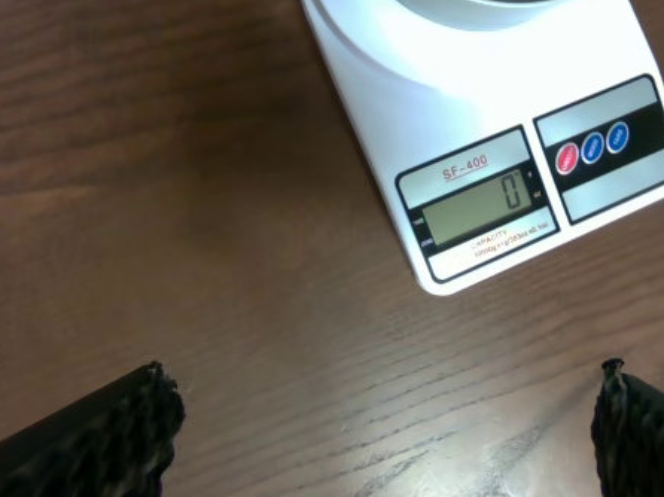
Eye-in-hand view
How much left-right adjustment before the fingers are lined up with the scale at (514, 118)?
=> right 5.9 centimetres
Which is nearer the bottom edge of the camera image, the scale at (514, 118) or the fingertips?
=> the fingertips
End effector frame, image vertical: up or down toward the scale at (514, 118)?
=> up
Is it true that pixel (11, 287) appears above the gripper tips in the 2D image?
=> yes
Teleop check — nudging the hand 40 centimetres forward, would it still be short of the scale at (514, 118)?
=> no
